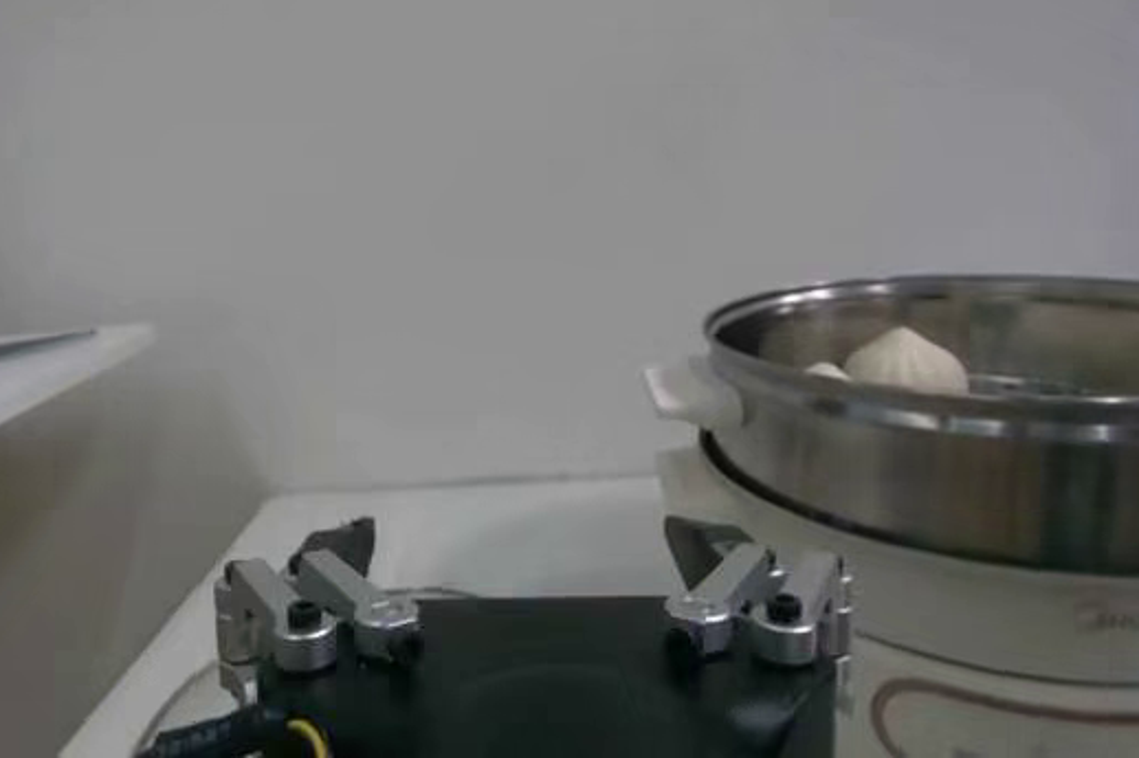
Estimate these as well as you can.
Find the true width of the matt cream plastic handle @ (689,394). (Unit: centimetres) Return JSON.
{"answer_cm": 4.2}
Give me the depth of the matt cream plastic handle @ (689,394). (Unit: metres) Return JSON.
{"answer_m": 0.396}
